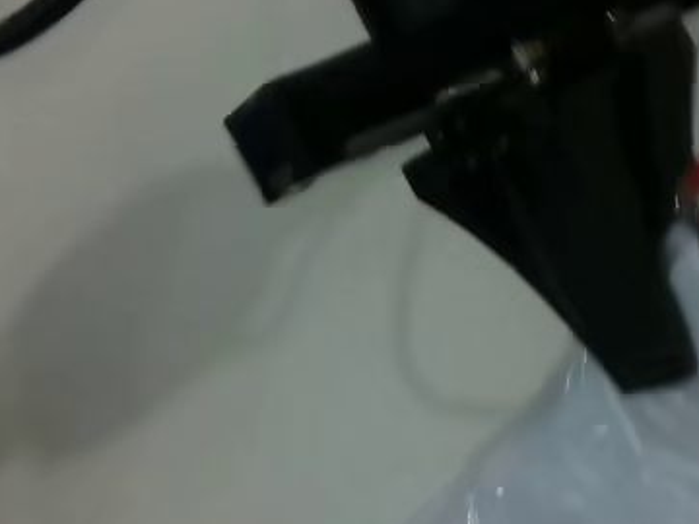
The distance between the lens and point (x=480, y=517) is 0.32 meters.
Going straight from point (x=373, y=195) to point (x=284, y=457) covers 0.10 meters.
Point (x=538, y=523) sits 0.31 meters from the camera.
